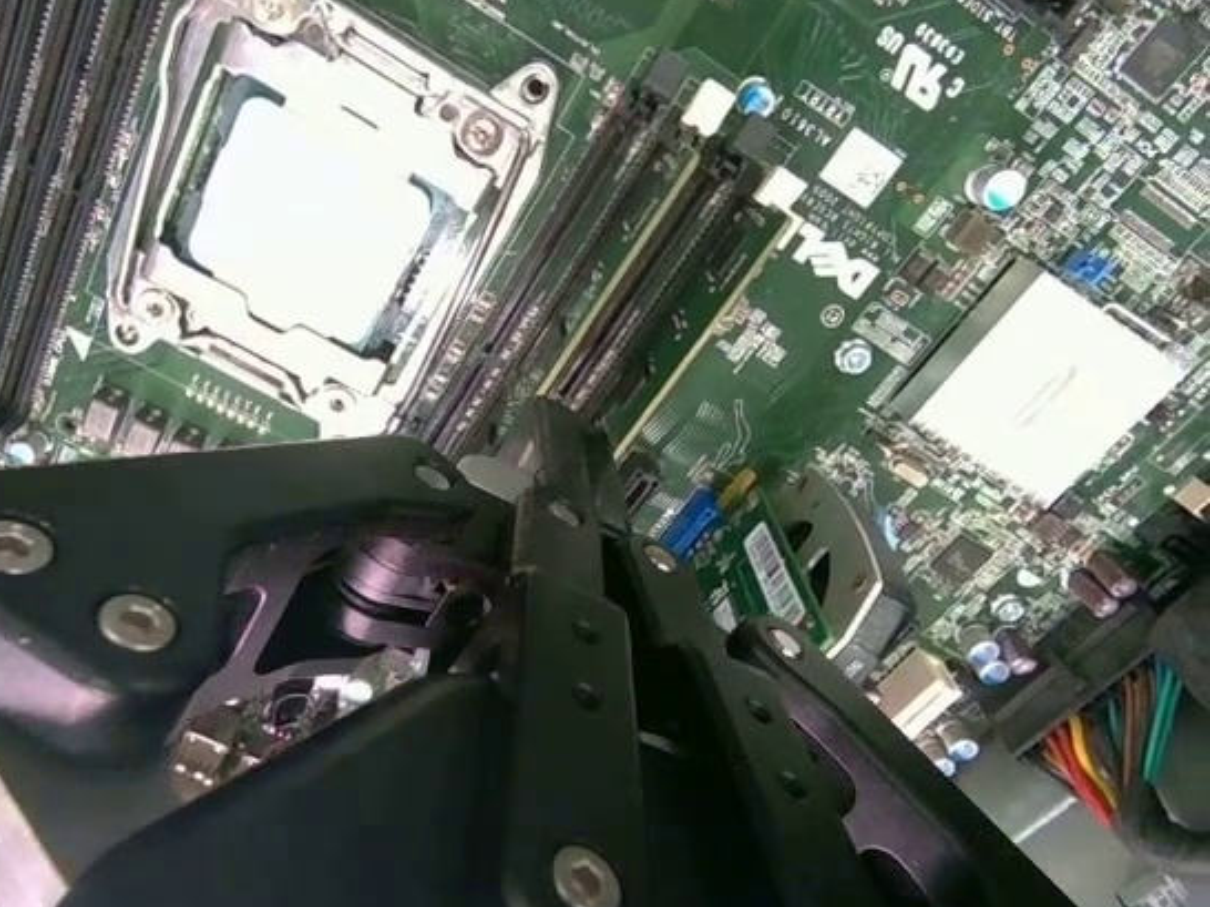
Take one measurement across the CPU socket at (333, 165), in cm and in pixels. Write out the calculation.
Physical span ≈ 8.3 cm
Edge pixels: (258, 388), (380, 29)
Span in the image = √((380 - 258)² + (388 - 29)²) = 379 px
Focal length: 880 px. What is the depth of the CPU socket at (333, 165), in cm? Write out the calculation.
Depth = focal length · physical span / span in the image = 880 · 8.3 / 379 = 19.3 cm
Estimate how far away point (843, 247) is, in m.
0.190
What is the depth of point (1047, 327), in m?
0.187
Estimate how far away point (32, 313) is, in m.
0.206
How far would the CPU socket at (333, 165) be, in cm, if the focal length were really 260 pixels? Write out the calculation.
Depth = focal length · physical span / span in the image = 260 · 8.3 / 379 = 5.7 cm
